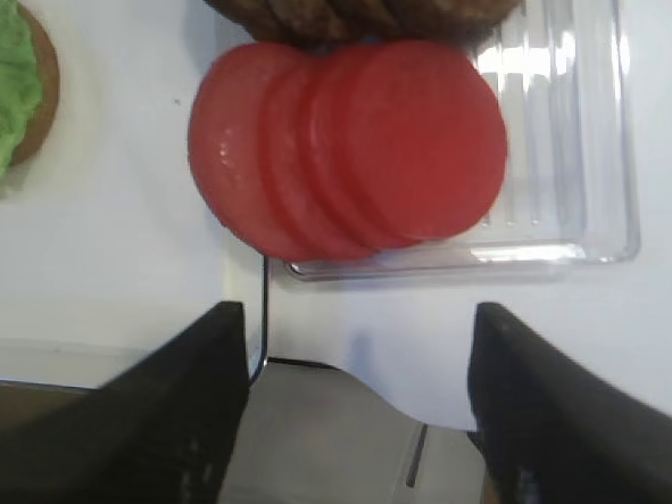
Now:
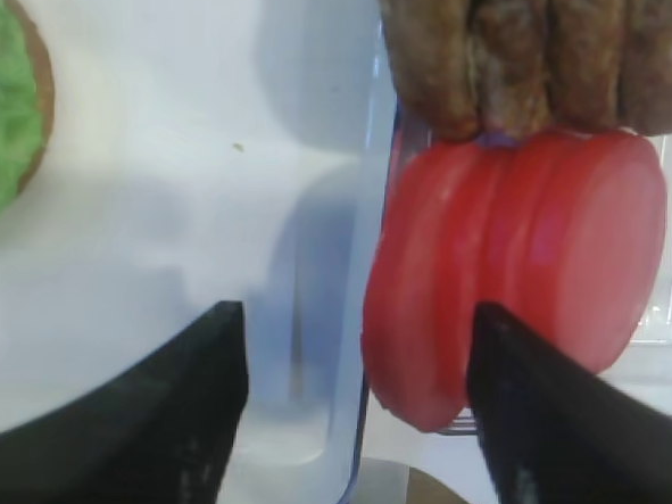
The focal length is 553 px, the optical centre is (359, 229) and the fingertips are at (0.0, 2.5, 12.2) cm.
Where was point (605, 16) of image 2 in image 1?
out of view
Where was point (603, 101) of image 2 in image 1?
out of view
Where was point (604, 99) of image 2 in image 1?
out of view
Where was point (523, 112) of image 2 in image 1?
[293, 3]
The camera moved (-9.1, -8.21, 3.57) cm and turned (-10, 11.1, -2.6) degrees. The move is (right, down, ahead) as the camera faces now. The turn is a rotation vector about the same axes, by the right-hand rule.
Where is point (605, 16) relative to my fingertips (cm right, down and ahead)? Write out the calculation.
Same point in image 1: out of view, so can't triangulate
Estimated depth ~ 12.5 cm
Right of the camera = (x - centre x) * depth / focal length = (605 - 359) * 12.5 / 553 = 5.6 cm
Down from the camera = (y - centre y) * depth / focal length = (16 - 229) * 12.5 / 553 = -4.8 cm
Offset = (right, down, depth) - fingertips = (5.6, -4.8, 12.5) - (0.0, 2.5, 12.2) = (5.6, -7.3, 0.3) cm
Would the fingertips close on that exact spot? no
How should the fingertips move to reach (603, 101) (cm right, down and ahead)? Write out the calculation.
Same point in image 1: out of view, so can't triangulate
Estimated depth ~ 13.7 cm
Right of the camera = (x - centre x) * depth / focal length = (603 - 359) * 13.7 / 553 = 6.0 cm
Down from the camera = (y - centre y) * depth / focal length = (101 - 229) * 13.7 / 553 = -3.2 cm
Offset = (right, down, depth) - fingertips = (6.0, -3.2, 13.7) - (0.0, 2.5, 12.2) = (6.0, -5.7, 1.5) cm
Would the fingertips close on that exact spot? no
